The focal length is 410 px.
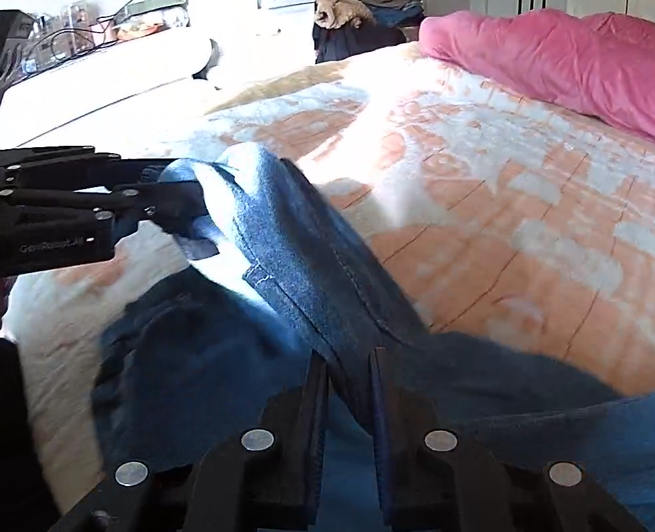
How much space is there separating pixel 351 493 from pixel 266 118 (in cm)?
52.5

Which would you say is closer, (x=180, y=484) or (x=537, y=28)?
(x=180, y=484)

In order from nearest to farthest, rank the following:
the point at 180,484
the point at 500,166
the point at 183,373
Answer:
the point at 180,484
the point at 183,373
the point at 500,166

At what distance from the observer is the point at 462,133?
49.8 centimetres

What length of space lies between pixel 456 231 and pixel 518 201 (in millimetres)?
91

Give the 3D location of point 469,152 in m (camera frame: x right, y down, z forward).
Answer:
(0.170, -0.137, 0.455)

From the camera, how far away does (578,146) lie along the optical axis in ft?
1.555

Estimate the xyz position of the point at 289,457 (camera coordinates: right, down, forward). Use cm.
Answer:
(-0.8, 3.7, 7.3)

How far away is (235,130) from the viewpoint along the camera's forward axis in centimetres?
52.9

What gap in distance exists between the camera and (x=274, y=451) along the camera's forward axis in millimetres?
72

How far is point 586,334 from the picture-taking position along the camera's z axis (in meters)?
0.238

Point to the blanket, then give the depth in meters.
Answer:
(584, 236), 0.321 meters

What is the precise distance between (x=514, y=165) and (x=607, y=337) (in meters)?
0.259

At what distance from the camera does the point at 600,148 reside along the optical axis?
474 mm

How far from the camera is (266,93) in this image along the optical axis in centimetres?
66.6

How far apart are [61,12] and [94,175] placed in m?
1.495

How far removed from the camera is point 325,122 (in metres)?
0.536

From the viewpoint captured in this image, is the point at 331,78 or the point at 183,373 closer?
the point at 183,373
